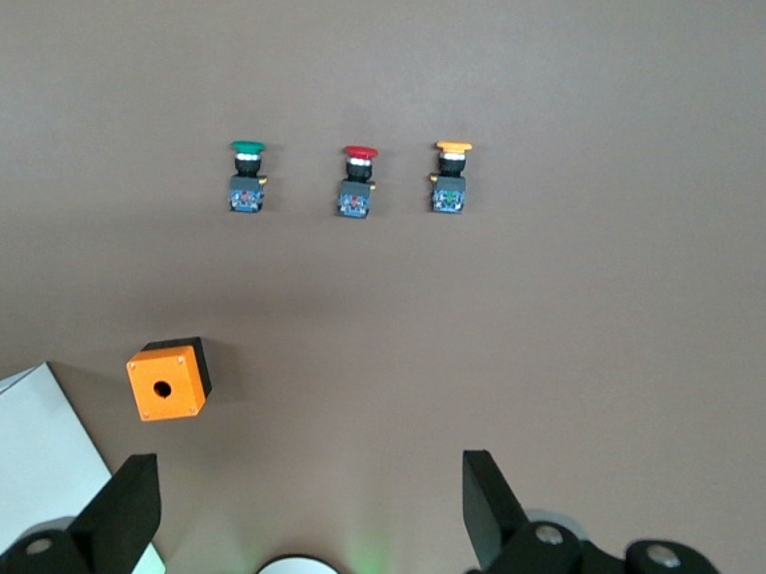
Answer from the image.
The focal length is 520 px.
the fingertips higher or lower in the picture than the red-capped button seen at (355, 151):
Lower
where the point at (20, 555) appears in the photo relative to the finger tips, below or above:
Below
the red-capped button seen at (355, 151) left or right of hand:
Right
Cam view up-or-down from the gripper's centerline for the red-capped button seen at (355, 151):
Up
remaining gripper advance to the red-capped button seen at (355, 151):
421 millimetres
